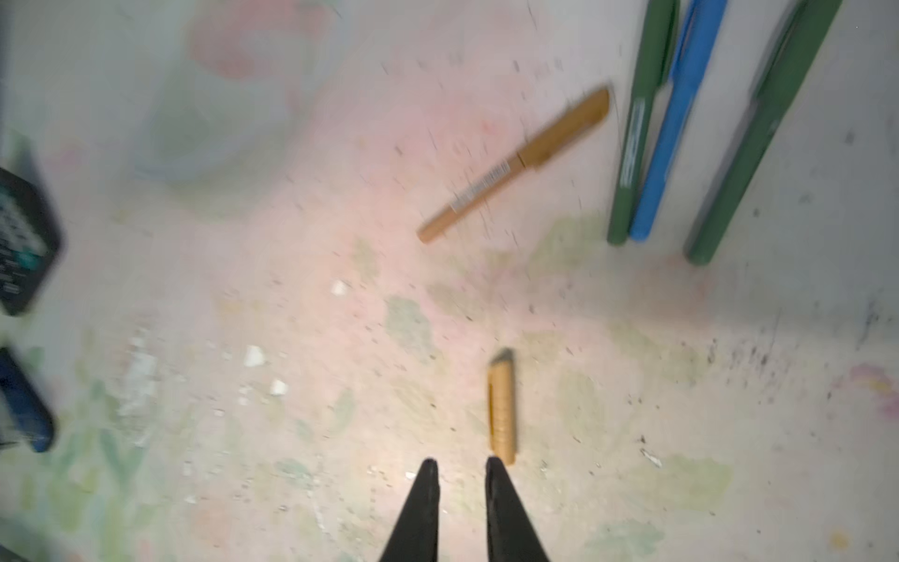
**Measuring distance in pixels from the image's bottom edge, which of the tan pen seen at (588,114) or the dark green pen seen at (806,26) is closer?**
the tan pen

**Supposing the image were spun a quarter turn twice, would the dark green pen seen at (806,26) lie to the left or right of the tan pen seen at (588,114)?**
left

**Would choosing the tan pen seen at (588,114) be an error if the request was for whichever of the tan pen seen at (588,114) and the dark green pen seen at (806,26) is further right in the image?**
yes

